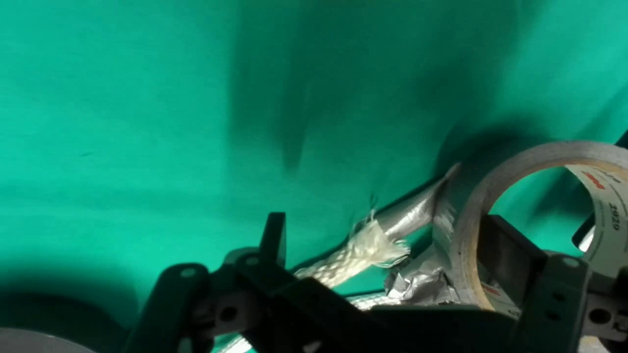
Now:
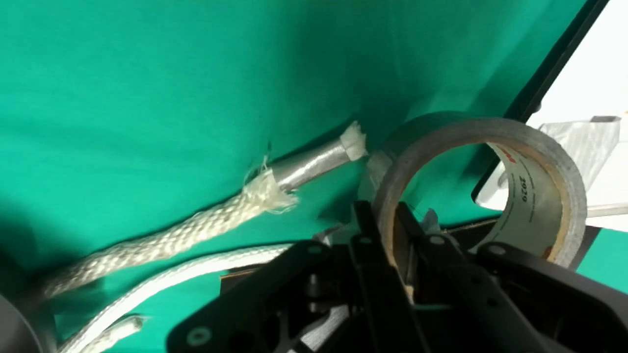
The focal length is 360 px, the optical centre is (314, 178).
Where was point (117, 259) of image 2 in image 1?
hidden
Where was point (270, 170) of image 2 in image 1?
[375, 221]
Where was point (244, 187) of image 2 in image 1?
[349, 242]
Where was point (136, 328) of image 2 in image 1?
out of view
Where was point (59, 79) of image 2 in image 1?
[179, 151]
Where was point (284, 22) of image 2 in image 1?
[410, 80]
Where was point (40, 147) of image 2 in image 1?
[153, 215]
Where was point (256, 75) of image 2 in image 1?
[374, 132]
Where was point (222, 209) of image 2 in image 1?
[326, 265]
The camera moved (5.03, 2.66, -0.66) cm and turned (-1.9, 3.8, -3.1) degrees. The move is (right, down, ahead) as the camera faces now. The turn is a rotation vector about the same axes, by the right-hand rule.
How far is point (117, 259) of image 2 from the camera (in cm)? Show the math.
Match in image 1: hidden, so can't triangulate
Depth by eye ≈ 24.6 cm
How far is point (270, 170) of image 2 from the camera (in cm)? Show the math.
Match in image 1: (375, 221)
Lens distortion: small
Corrected for the turn = (375, 221) rotated by (1.9, -3.8, 3.1) degrees = (348, 211)
Parallax in x = 348 − 270 = 78 px
Pixels from centre = 348 − 314 = 34 px
Depth = (focal length × move right − pixels from centre × move ahead) ÷ parallax = (360 × 5.03 − 34 × (-0.66)) ÷ 78 = (1810.8 − (-22.44)) ÷ 78 = 1833.24 ÷ 78 = 23.5 cm
